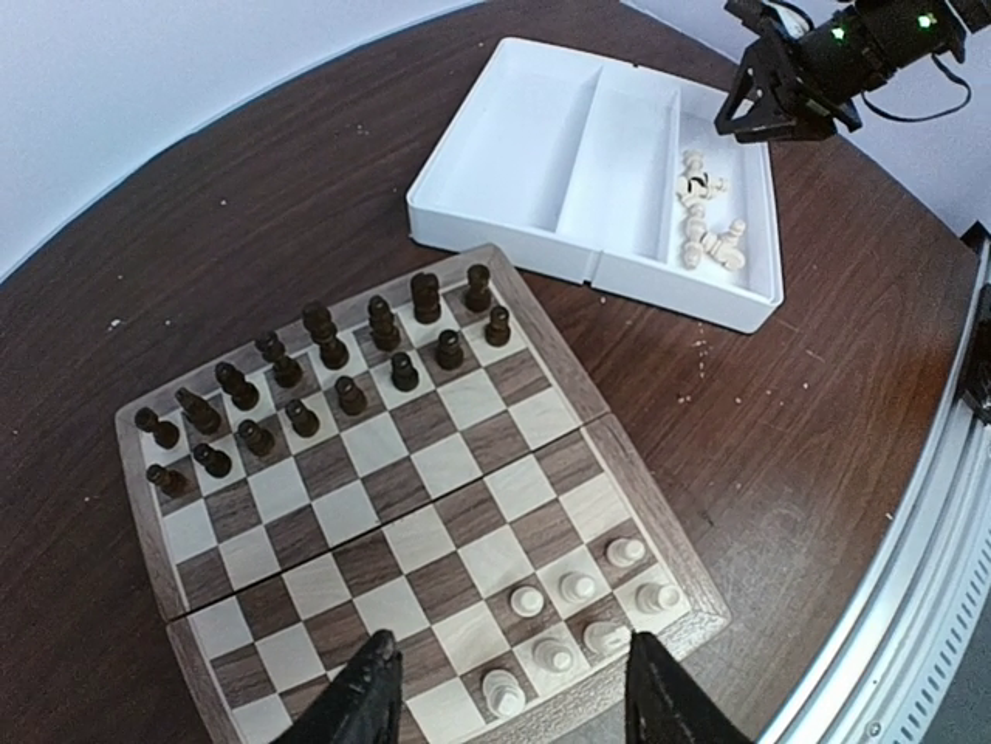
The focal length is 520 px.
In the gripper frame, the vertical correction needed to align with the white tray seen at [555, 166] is 3 in up.
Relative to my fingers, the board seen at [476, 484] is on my left.
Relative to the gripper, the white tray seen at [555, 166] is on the right.
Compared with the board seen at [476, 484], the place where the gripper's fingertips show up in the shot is lower.
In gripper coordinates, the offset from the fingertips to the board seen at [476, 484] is 1 in left, 3 in down and 7 in forward.
